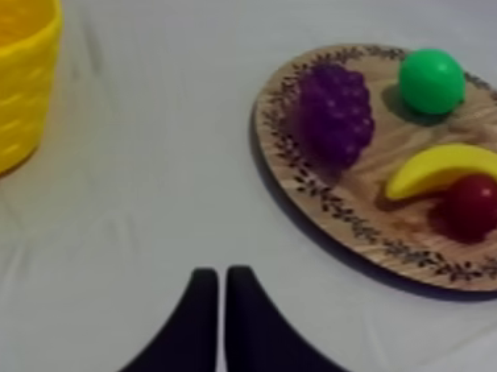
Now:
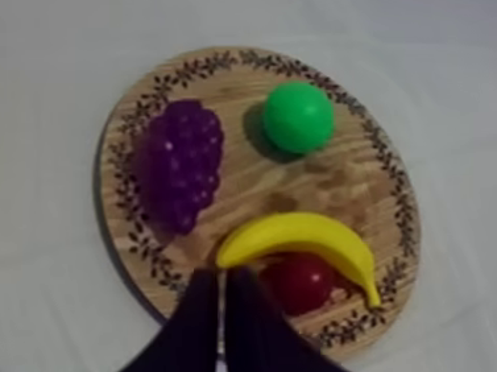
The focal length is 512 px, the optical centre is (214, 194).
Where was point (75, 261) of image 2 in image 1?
[241, 206]
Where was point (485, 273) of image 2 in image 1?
out of view
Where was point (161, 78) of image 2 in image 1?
[299, 66]
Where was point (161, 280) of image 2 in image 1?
[333, 213]
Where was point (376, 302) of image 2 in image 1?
out of view
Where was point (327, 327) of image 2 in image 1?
out of view
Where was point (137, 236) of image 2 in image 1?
[303, 179]
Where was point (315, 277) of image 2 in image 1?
[485, 191]
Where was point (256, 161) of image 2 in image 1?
[401, 125]
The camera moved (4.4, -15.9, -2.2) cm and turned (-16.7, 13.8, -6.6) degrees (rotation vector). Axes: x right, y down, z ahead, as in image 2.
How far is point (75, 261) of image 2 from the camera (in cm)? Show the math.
In image 1: (241, 206)
Lens distortion: small
With the camera's turn undone = (241, 206) rotated by (16.7, -13.8, 6.6) degrees = (122, 48)
Disparity in y = 48 - 261 = -213 px
Pixels from centre = 48 - 194 = -146 px
Depth = (focal length · move down - pixels from centre · move ahead) / disparity = (512 · (-15.9) - (-146) · (-2.2)) / (-213) = (-8140.8 - 321.2) / (-213) = -8462 / (-213) = 39.7 cm
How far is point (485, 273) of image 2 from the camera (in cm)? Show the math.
In image 1: out of view, so can't triangulate
Depth ≈ 52.4 cm
